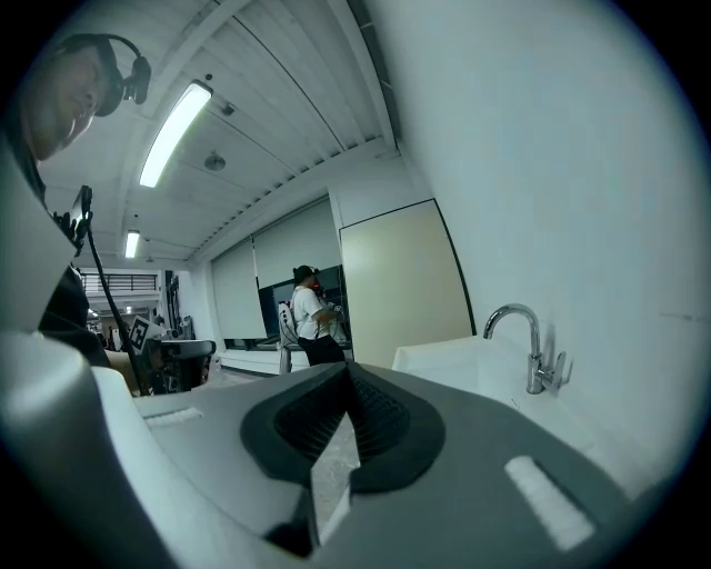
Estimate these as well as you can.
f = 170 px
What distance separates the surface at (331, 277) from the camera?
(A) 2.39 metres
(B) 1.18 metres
A
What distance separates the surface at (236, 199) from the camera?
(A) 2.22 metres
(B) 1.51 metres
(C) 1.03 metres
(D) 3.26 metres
A
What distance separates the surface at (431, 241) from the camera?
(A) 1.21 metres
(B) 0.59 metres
A
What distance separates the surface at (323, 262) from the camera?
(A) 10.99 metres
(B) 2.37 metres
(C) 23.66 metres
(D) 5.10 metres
B
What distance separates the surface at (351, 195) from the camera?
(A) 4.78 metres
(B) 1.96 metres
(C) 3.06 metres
B
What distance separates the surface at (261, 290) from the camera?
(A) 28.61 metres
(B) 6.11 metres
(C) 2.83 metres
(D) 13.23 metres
C
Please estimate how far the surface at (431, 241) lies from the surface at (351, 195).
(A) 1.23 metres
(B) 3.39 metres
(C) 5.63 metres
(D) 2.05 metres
A
